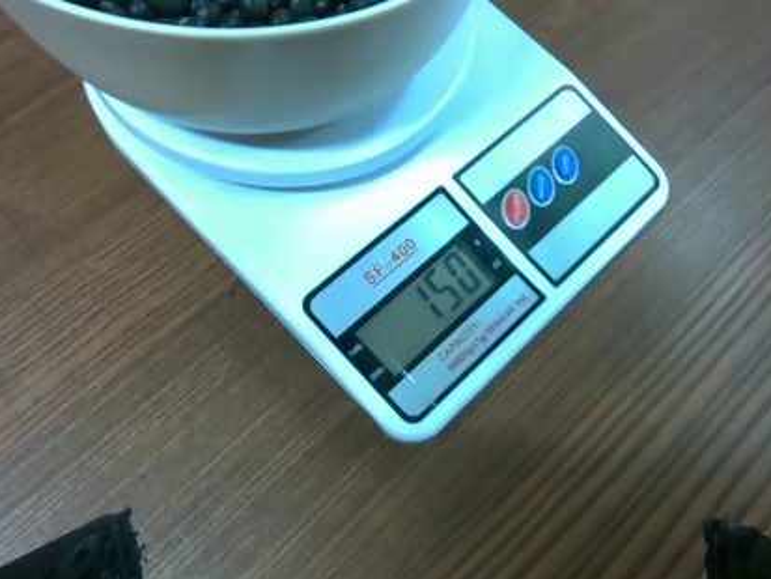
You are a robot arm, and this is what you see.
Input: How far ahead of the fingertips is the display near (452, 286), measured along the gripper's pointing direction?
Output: 0.127 meters
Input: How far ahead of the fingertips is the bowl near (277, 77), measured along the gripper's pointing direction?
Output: 0.090 meters
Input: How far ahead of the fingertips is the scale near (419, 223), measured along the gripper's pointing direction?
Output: 0.139 meters
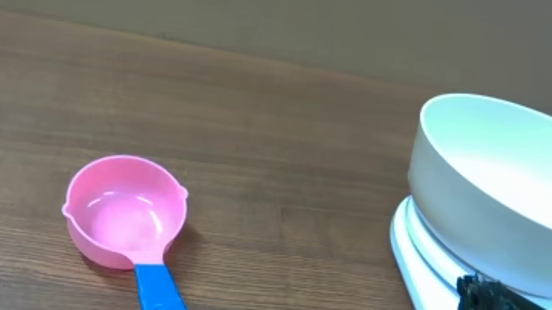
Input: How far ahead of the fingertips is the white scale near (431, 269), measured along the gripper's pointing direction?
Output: 0.183 meters
